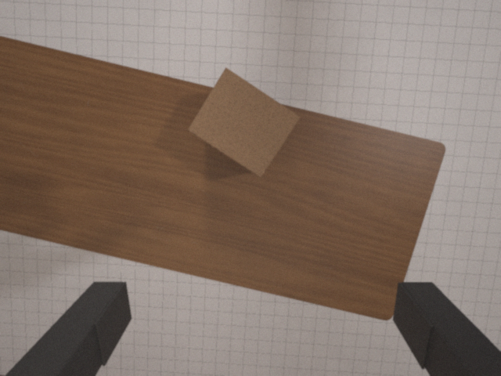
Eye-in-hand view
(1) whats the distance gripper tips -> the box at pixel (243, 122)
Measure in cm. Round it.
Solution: 19 cm.
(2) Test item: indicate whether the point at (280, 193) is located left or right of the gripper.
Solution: Right.
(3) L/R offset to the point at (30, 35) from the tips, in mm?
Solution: Left by 255 mm.
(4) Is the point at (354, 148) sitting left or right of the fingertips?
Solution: Right.
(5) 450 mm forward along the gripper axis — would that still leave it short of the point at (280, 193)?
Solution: No.
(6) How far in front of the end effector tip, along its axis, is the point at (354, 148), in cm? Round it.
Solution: 28 cm.
